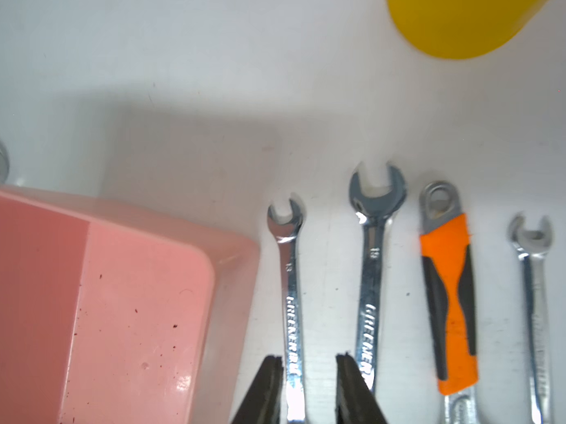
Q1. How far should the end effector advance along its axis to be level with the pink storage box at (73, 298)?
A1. 10 cm

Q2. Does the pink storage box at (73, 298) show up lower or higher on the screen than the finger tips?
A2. higher

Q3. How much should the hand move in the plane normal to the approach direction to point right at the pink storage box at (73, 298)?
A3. left by 17 cm / down by 6 cm

